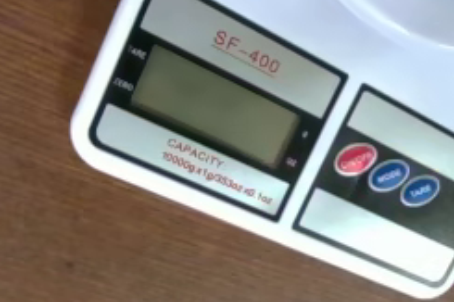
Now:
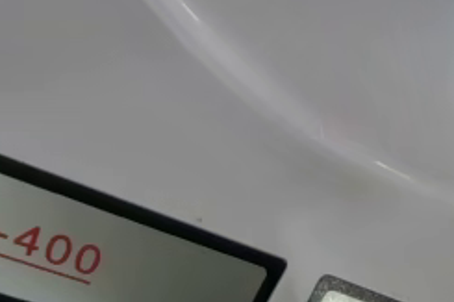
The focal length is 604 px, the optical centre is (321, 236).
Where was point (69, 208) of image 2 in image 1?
[270, 43]
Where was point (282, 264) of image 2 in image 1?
[347, 75]
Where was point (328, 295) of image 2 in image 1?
[364, 93]
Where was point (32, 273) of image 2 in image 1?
[253, 70]
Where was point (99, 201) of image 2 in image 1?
[281, 41]
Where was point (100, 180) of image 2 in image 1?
[282, 33]
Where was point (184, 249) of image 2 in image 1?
[310, 65]
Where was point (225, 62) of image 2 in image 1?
out of view
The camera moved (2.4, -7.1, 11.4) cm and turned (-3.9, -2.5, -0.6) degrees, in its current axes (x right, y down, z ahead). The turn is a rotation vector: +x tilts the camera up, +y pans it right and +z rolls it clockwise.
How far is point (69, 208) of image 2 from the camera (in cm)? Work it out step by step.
Match in image 1: (270, 43)
Lens distortion: small
With the camera's turn undone = (270, 43) rotated by (3.9, 2.5, 0.6) degrees = (298, -3)
Parallax in x = 298 - 69 = 229 px
Pixels from centre = 298 - 321 = -23 px
Depth = (focal length * move right - pixels from centre * move ahead) / parallax = (604 * 2.4 - (-23) * 11.4) / 229 = (1449.6 - (-262.2)) / 229 = 1711.8 / 229 = 7.5 cm
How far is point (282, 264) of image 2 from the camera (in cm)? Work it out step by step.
Match in image 1: (347, 75)
Lens distortion: small
With the camera's turn undone = (347, 75) rotated by (3.9, 2.5, 0.6) degrees = (376, 30)
Parallax in y = 30 - 264 = -234 px
Pixels from centre = 30 - 236 = -206 px
Depth = (focal length * move down - pixels from centre * move ahead) / parallax = (604 * (-7.1) - (-206) * 11.4) / (-234) = (-4288.4 - (-2348.4)) / (-234) = -1940 / (-234) = 8.3 cm
